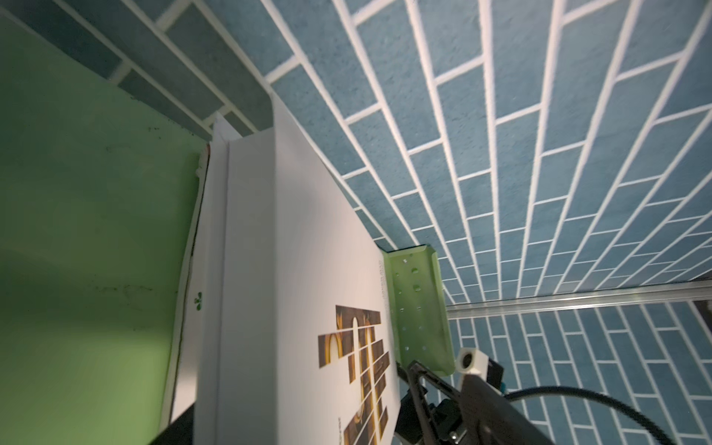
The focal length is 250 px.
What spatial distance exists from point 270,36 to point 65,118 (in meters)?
0.13

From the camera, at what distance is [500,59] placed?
190 mm

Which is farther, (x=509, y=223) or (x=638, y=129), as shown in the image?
(x=509, y=223)

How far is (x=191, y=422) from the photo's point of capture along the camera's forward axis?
67mm

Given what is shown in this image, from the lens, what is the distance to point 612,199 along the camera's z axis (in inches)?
12.58

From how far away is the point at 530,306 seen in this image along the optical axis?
2.259ft

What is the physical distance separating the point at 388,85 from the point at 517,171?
18.6cm

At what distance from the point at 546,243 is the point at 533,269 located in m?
0.12

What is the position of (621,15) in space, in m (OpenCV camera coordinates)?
(0.179, -0.138, 0.165)

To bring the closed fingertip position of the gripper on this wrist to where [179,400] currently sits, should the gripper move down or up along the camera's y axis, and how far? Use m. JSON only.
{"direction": "down", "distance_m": 0.021}

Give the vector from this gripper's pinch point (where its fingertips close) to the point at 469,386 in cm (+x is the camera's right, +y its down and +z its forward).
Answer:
(4.5, 0.1, -0.3)

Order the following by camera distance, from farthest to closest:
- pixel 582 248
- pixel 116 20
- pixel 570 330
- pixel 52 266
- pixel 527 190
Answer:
pixel 570 330 → pixel 582 248 → pixel 527 190 → pixel 116 20 → pixel 52 266

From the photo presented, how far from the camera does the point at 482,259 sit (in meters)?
0.49

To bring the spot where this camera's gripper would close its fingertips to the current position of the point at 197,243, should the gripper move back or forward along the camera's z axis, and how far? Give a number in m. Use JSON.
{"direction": "forward", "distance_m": 0.045}

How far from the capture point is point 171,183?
0.14 metres

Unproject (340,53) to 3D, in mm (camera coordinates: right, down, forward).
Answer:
(-6, -133, 191)

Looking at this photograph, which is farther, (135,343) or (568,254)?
(568,254)

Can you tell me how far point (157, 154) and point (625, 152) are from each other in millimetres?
413

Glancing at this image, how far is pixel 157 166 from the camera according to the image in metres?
0.14

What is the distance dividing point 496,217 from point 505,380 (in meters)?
0.53

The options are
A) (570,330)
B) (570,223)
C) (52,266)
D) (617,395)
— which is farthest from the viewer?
(570,330)

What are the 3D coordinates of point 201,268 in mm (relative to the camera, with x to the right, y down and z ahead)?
(-82, 16, 138)

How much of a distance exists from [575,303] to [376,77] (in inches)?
30.33

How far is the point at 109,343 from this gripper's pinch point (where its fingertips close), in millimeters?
106

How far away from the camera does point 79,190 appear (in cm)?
11.1

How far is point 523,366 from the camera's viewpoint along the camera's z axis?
65.7cm

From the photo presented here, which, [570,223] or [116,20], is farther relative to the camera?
[570,223]
